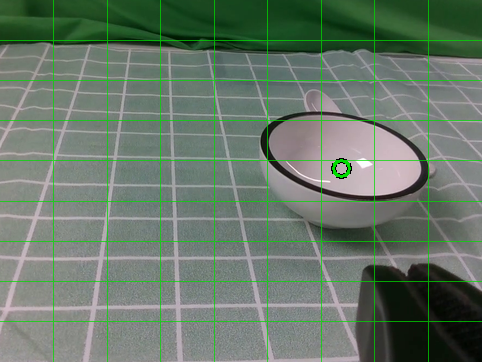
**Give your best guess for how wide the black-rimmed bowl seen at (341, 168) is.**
11.2 cm

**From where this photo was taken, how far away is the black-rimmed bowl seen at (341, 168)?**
37.8 cm

